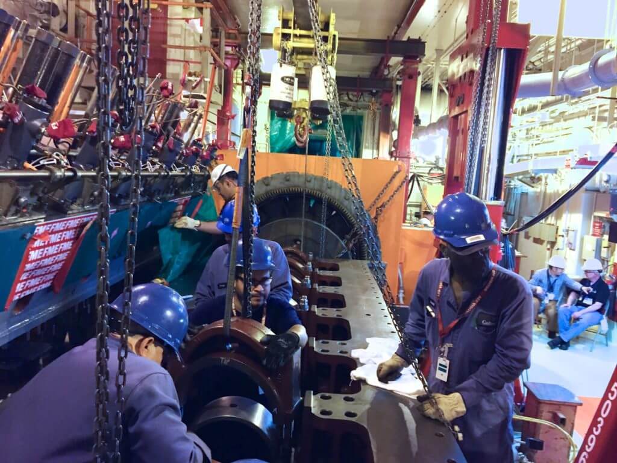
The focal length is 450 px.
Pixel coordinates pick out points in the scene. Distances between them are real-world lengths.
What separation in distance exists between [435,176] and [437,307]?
997cm

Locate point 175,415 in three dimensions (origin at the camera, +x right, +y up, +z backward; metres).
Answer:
(-0.40, -0.55, -1.35)

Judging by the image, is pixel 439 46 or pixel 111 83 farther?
pixel 439 46

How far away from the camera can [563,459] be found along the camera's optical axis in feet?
10.0

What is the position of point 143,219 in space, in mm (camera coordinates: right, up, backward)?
(-1725, 129, -4676)

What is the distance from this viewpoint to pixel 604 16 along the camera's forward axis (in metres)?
4.11

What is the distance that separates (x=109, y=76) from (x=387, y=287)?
2032 millimetres

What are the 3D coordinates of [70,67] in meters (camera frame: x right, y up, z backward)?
(-1.55, 1.07, -2.92)

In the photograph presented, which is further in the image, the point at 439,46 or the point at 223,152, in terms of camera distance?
the point at 439,46

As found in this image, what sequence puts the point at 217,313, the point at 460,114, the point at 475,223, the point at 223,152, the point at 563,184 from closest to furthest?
the point at 475,223
the point at 217,313
the point at 460,114
the point at 223,152
the point at 563,184

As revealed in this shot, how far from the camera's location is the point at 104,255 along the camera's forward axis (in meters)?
1.05

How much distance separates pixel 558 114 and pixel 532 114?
639mm

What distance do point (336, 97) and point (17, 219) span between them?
7.55 feet

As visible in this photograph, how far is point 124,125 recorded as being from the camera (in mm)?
1223

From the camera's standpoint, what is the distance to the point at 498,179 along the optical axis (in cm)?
370

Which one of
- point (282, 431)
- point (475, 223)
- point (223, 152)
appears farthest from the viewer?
point (223, 152)

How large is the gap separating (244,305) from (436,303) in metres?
1.03

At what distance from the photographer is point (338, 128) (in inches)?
115

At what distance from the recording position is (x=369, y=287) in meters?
3.77

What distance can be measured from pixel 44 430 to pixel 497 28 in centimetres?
369

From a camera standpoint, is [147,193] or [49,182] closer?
[49,182]

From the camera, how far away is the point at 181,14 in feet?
21.3

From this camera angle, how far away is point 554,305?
24.9 ft
